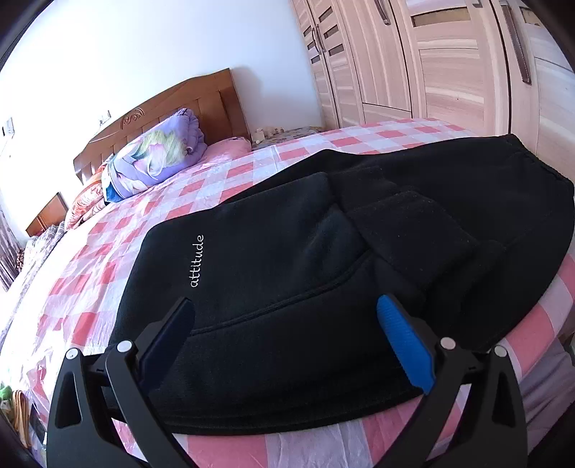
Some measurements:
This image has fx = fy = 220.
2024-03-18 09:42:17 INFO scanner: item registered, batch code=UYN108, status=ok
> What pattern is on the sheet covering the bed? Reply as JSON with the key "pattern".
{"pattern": "checked"}
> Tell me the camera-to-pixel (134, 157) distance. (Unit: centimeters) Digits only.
100.9
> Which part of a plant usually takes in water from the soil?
The roots
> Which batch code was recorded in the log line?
The recorded batch code was UYN108.
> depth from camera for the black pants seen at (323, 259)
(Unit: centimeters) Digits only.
14.9
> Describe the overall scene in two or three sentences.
A dark garment is laid out on a bed in a bedroom, with a gripper's jaws reaching in from the bottom of the view. The bed has a headboard and some colourful pillows at its far end. Pale cupboards stand against the wall behind it.
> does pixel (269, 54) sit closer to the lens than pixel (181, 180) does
No.
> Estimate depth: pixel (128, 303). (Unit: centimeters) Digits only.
15.7
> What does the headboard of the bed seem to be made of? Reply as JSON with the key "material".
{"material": "wood"}
